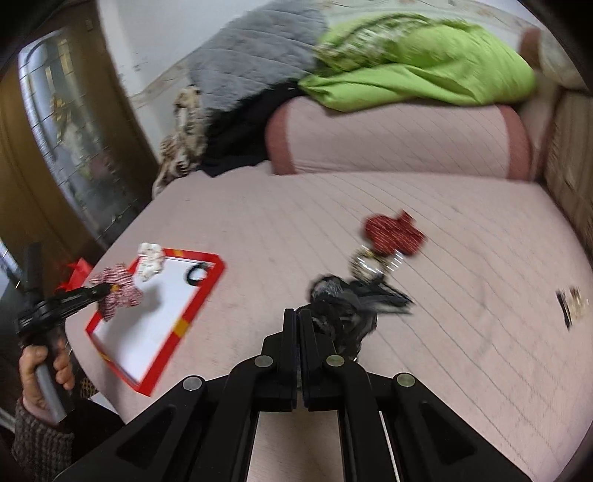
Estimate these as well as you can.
From the lens, the spot at pixel (308, 198) is about 19.5 inches away.
Comparing how far the spot at pixel (481, 231) and the spot at pixel (213, 230) are from the camera, the farther is the spot at pixel (213, 230).
Looking through the camera, the spot at pixel (477, 337) is about 7.6 inches away.
The range from the camera to the spot at pixel (418, 172) is 19.2 inches.
